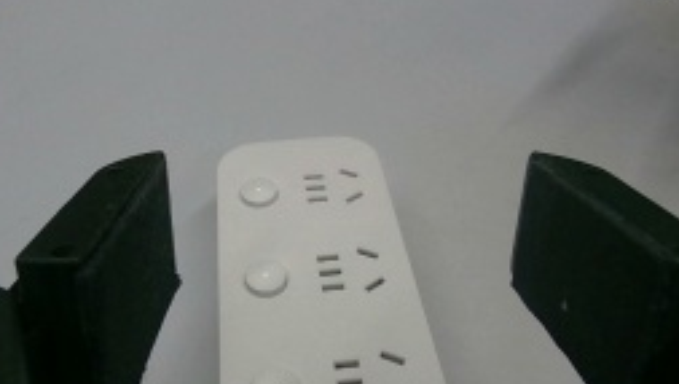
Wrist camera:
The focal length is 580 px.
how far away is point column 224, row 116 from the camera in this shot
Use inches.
12.7 in
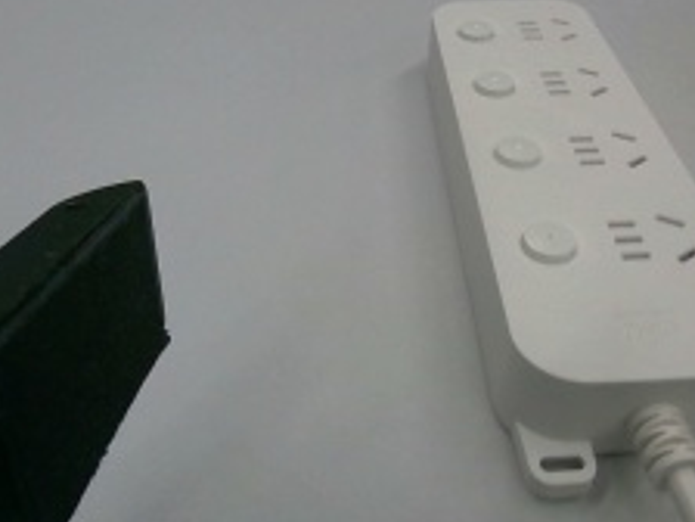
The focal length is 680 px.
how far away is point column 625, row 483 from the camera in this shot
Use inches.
6.4 in
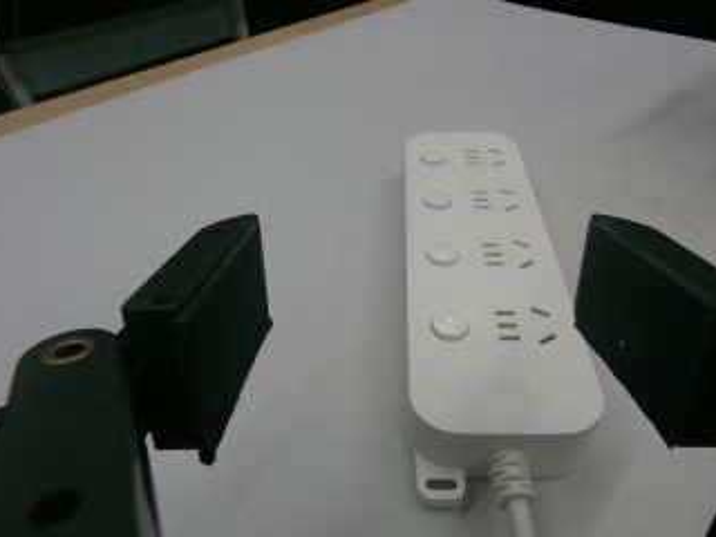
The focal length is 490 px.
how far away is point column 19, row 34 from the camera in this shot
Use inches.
60.2 in
